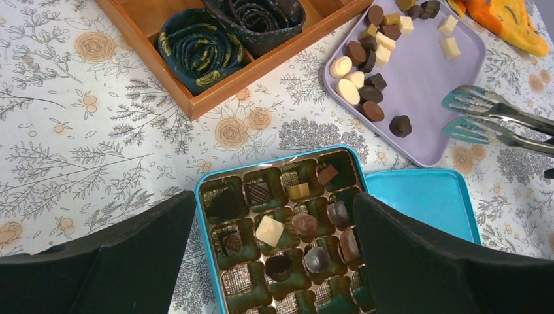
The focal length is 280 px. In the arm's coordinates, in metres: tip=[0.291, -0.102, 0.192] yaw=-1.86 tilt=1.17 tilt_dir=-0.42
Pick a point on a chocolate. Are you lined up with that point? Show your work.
Chocolate: pixel (400, 125)
Spot straight below the gripper: (231, 217)
Error right in the image ~ 0.233 m
Error up in the image ~ 0.134 m
Image right, in the arm's axes = (cos(yaw), sin(yaw)) = (cos(-1.86), sin(-1.86)) = (-0.285, -0.958)
Image up, in the arm's axes = (-sin(yaw), cos(yaw)) = (0.958, -0.285)
Move = error right * image right + error up * image up = 0.233 * (-0.285, -0.958) + 0.134 * (0.958, -0.285) = (0.062, -0.261) m
New position = tip + move = (0.291, -0.102) + (0.062, -0.261) = (0.353, -0.363) m
Length of the move = sqrt(0.062**2 + (-0.261)**2) = 0.268 m
Lined up (within 0.02 m)? 0.268 >= 0.02, so no
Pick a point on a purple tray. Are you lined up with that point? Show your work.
Purple tray: pixel (422, 76)
Spot straight below the gripper: (231, 217)
Error right in the image ~ 0.300 m
Error up in the image ~ 0.233 m
Image right, in the arm's axes = (cos(yaw), sin(yaw)) = (cos(-1.86), sin(-1.86)) = (-0.285, -0.958)
Image up, in the arm's axes = (-sin(yaw), cos(yaw)) = (0.958, -0.285)
Move = error right * image right + error up * image up = 0.300 * (-0.285, -0.958) + 0.233 * (0.958, -0.285) = (0.138, -0.354) m
New position = tip + move = (0.291, -0.102) + (0.138, -0.354) = (0.429, -0.456) m
Length of the move = sqrt(0.138**2 + (-0.354)**2) = 0.380 m
Lined up (within 0.02 m)? 0.380 >= 0.02, so no
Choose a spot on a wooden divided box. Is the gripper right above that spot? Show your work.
Wooden divided box: pixel (331, 14)
Spot straight below the gripper: (231, 217)
Error right in the image ~ 0.113 m
Error up in the image ~ 0.262 m
Image right, in the arm's axes = (cos(yaw), sin(yaw)) = (cos(-1.86), sin(-1.86)) = (-0.285, -0.958)
Image up, in the arm's axes = (-sin(yaw), cos(yaw)) = (0.958, -0.285)
Move = error right * image right + error up * image up = 0.113 * (-0.285, -0.958) + 0.262 * (0.958, -0.285) = (0.219, -0.183) m
New position = tip + move = (0.291, -0.102) + (0.219, -0.183) = (0.510, -0.285) m
Length of the move = sqrt(0.219**2 + (-0.183)**2) = 0.285 m
Lined up (within 0.02 m)? 0.285 >= 0.02, so no
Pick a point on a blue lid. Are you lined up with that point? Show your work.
Blue lid: pixel (426, 193)
Spot straight below the gripper: (231, 217)
Error right in the image ~ 0.279 m
Error up in the image ~ 0.042 m
Image right, in the arm's axes = (cos(yaw), sin(yaw)) = (cos(-1.86), sin(-1.86)) = (-0.285, -0.958)
Image up, in the arm's axes = (-sin(yaw), cos(yaw)) = (0.958, -0.285)
Move = error right * image right + error up * image up = 0.279 * (-0.285, -0.958) + 0.042 * (0.958, -0.285) = (-0.039, -0.279) m
New position = tip + move = (0.291, -0.102) + (-0.039, -0.279) = (0.252, -0.381) m
Length of the move = sqrt((-0.039)**2 + (-0.279)**2) = 0.282 m
Lined up (within 0.02 m)? 0.282 >= 0.02, so no
